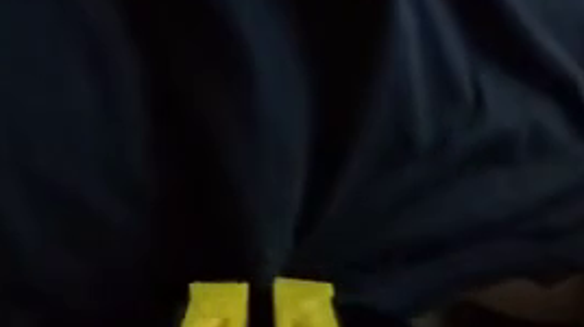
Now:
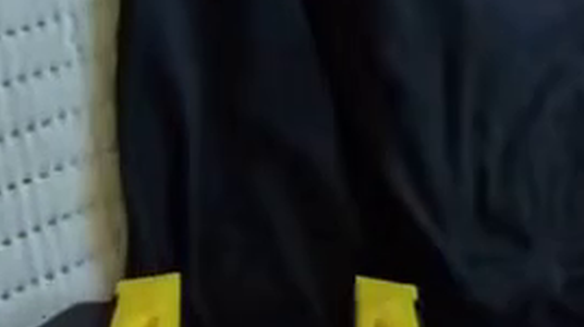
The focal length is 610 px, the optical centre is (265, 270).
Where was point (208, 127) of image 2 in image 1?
out of view
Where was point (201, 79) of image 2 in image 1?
out of view
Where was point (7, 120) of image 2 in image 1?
out of view
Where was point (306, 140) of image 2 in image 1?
out of view
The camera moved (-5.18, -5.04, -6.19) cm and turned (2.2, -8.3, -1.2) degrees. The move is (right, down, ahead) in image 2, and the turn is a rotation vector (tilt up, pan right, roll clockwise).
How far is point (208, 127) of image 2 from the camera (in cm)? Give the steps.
Same point in image 1: out of view, so can't triangulate
Depth ≈ 18.1 cm
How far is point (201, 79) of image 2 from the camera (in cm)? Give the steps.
Same point in image 1: out of view, so can't triangulate
Depth ≈ 17.8 cm
